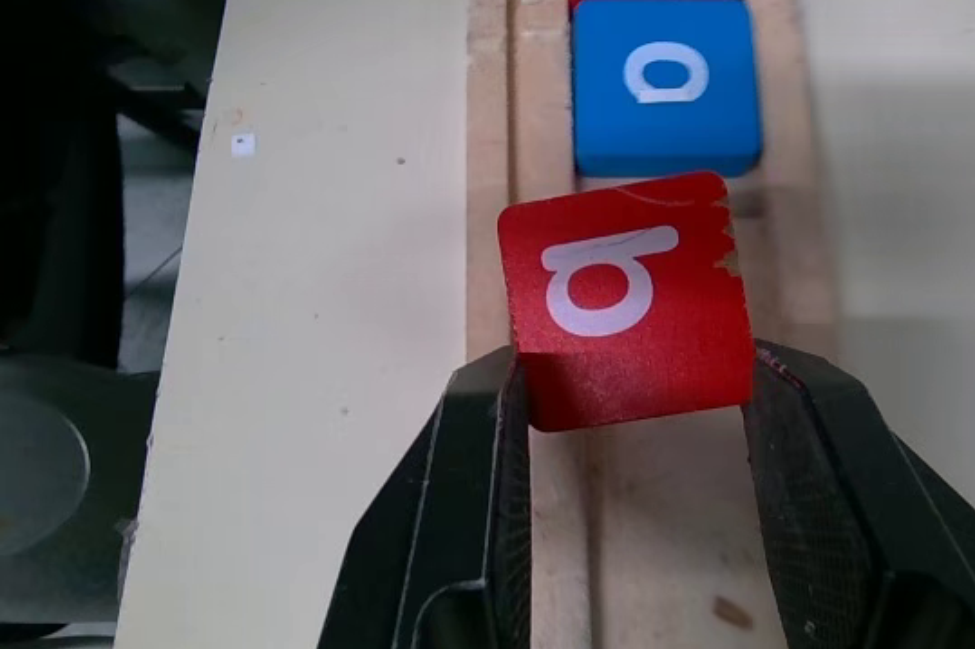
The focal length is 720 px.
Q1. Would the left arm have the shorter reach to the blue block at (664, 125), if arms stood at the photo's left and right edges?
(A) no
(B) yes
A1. (A)

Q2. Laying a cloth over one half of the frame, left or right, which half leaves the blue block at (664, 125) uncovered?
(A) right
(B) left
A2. (B)

